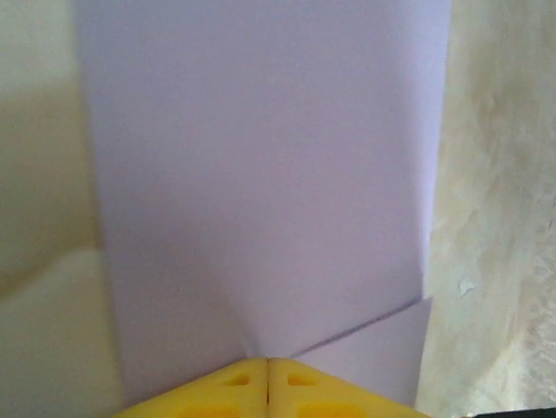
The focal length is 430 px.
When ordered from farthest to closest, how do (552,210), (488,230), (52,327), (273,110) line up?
(552,210) > (488,230) > (273,110) > (52,327)

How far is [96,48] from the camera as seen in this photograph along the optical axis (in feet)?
0.202

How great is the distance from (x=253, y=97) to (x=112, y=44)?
0.028 m

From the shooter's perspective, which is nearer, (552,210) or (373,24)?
(373,24)

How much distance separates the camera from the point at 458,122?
0.148 metres

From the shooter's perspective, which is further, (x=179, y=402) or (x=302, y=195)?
(x=302, y=195)

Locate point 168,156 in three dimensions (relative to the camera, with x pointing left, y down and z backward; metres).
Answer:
(0.018, -0.009, -0.072)

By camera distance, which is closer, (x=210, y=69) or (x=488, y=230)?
(x=210, y=69)

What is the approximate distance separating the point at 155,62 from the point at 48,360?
1.90 inches

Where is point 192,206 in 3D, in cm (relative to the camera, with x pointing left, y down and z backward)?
(1.5, 0.0, -7.7)

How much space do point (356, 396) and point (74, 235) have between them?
52 millimetres

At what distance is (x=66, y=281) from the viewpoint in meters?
0.063

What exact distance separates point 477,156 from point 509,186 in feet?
0.134

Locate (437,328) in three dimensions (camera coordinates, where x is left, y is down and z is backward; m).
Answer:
(-0.059, 0.044, -0.159)

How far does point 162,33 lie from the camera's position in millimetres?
68

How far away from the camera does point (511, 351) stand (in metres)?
0.230

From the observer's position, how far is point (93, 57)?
6.1cm

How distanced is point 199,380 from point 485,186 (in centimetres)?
13.9

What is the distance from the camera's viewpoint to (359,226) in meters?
0.114

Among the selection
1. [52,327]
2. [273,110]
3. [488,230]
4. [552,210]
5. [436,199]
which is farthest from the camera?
[552,210]

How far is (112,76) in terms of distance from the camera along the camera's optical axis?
0.209 feet

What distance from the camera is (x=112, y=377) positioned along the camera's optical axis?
7.0 cm

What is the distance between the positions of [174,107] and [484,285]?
0.163 m
